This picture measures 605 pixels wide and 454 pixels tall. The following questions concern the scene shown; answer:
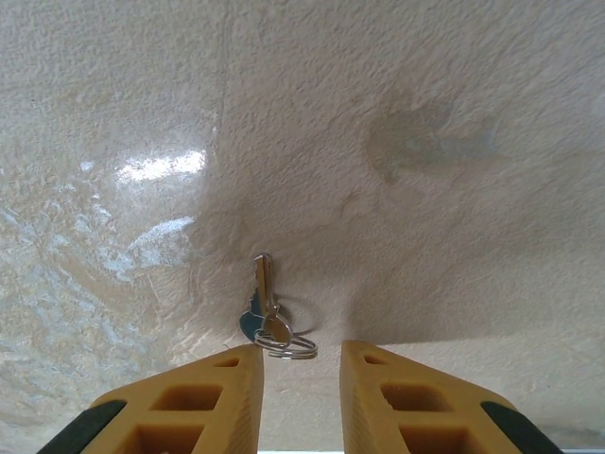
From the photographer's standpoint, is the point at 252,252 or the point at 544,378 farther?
the point at 544,378

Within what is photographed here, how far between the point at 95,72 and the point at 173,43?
0.048 ft

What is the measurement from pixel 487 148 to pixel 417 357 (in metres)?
0.063

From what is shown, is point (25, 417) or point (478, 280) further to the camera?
point (25, 417)

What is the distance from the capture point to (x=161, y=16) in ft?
0.176

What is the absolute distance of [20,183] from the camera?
74mm

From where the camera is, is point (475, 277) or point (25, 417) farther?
point (25, 417)

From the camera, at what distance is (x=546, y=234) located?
7.4 centimetres

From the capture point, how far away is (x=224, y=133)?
0.212ft

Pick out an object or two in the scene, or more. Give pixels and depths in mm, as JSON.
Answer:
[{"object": "key", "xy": [265, 284], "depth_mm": 86}]

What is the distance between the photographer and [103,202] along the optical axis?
0.076m

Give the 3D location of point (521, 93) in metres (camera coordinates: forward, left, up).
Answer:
(0.057, -0.034, 0.021)

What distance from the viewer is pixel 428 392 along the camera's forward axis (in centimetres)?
7.2

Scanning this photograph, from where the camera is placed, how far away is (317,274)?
0.278 feet

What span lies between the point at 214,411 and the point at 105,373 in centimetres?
7.8

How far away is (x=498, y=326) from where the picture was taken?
0.301 feet

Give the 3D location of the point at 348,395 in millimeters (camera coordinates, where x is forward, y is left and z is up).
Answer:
(82, -10, -38)

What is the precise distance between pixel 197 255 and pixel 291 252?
0.022 metres
